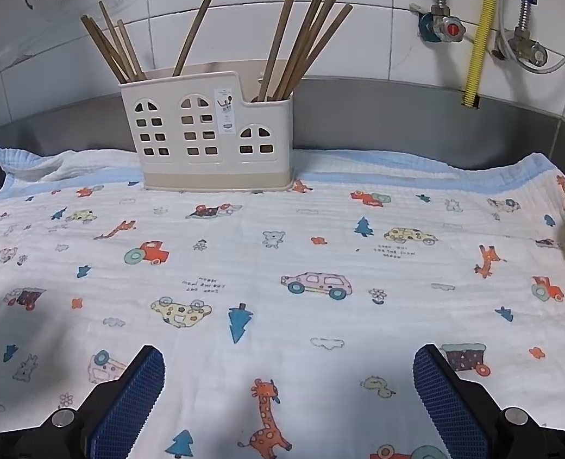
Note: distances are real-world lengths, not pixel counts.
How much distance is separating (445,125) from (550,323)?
0.312 metres

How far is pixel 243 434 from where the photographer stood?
163 mm

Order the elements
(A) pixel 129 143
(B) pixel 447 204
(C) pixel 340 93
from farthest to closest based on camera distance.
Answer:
(A) pixel 129 143, (C) pixel 340 93, (B) pixel 447 204

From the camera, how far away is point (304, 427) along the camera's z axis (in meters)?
0.166

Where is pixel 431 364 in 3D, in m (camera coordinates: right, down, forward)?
(0.046, 0.041, 0.089)

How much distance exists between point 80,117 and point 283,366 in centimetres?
47.4

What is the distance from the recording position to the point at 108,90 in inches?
17.19

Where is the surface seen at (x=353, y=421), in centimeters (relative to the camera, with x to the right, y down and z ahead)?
(4.1, 11.0, 16.7)

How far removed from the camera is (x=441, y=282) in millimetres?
256

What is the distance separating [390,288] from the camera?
254 mm

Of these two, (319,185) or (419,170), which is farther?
(419,170)

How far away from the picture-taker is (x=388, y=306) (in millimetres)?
239

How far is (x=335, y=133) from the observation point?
448 millimetres

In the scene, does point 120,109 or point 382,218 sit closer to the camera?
point 382,218

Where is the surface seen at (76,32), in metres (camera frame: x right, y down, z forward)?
(-0.313, -0.311, 0.375)

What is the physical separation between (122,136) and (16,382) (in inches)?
14.80

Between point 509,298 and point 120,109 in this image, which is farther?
point 120,109

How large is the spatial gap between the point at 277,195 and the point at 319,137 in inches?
5.24

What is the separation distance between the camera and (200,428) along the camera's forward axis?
16.5 centimetres

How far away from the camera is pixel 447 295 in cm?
24.4

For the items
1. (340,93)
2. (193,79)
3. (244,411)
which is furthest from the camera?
(340,93)

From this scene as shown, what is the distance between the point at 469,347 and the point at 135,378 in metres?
0.217

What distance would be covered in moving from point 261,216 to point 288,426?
0.705ft
